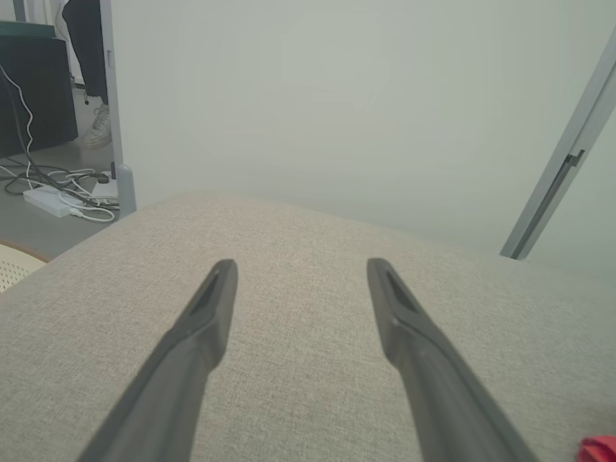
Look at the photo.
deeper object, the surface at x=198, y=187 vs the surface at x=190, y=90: surface at x=198, y=187
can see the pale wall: Y
